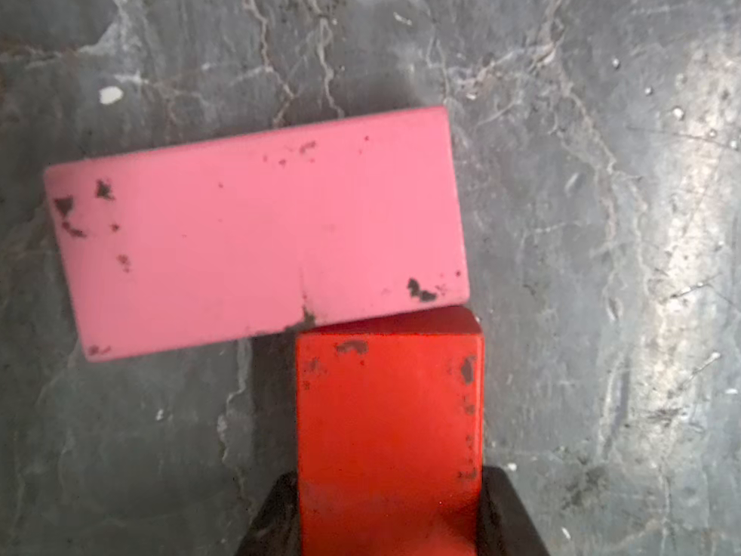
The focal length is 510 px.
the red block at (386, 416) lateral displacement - Left 0.1 cm
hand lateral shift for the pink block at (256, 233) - Left 2.0 cm
